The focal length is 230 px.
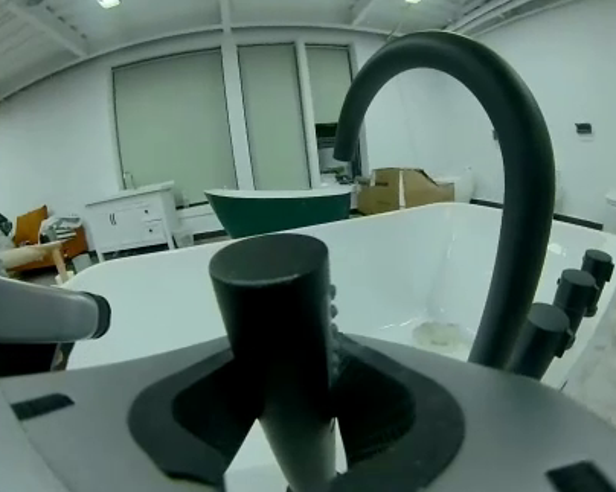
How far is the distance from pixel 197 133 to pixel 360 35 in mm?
2826

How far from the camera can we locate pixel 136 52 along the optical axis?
194.4cm

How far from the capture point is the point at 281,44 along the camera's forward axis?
249.1 centimetres

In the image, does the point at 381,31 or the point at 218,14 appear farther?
the point at 381,31

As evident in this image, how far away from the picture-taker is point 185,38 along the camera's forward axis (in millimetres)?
2060

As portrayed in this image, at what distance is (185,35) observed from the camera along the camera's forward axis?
203.9 centimetres

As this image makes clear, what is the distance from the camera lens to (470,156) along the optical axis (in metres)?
2.975

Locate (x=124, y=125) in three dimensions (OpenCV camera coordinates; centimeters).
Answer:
(-249.7, -157.1, 232.8)

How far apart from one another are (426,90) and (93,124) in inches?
199.49

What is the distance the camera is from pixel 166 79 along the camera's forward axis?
89.97 inches

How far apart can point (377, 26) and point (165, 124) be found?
3361 millimetres

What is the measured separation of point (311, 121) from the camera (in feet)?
9.440

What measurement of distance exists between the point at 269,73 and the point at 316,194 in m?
2.139

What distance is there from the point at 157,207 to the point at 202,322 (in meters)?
2.064

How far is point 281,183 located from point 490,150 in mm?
3052

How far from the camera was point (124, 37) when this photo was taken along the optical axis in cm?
169.0

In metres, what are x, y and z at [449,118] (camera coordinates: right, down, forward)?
(2.340, -2.019, 3.100)

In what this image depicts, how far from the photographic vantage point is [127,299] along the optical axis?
0.663 metres

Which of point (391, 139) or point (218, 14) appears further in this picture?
point (391, 139)

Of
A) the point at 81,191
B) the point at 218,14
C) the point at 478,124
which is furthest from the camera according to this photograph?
the point at 478,124

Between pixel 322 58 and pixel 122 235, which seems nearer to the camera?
pixel 122 235

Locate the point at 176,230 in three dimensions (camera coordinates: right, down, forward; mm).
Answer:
(-1574, -154, 2516)

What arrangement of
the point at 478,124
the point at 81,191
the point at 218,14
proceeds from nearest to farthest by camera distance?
the point at 218,14, the point at 81,191, the point at 478,124
